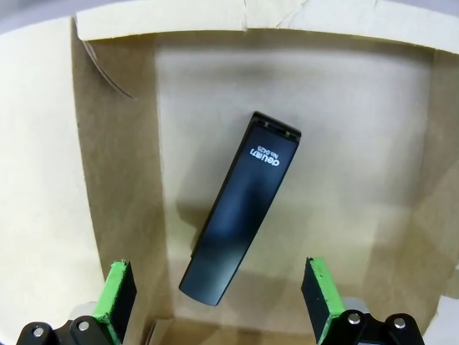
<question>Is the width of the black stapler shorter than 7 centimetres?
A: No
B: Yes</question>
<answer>B</answer>
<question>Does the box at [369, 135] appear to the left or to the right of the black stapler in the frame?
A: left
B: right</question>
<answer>B</answer>
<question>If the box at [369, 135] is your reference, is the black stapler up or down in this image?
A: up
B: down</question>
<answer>B</answer>
